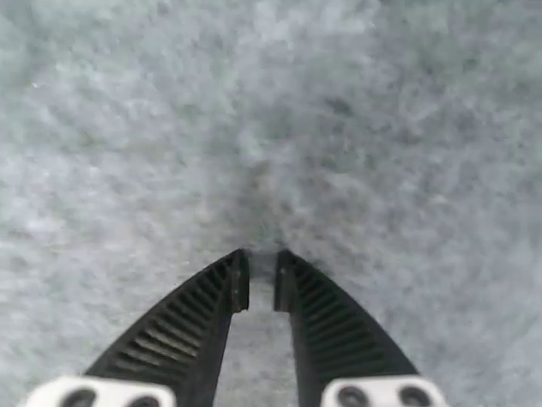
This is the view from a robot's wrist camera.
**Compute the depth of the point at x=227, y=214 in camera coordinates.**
11.1 centimetres

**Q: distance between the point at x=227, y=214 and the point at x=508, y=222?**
7.9 centimetres

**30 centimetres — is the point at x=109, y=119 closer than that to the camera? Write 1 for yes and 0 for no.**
1

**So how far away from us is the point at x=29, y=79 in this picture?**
9.7 centimetres

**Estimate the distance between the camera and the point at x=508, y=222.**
10.9 centimetres

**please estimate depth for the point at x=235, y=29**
9.1 centimetres

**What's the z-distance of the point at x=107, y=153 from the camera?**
10.5 centimetres

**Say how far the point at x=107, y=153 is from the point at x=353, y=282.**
8.0 centimetres

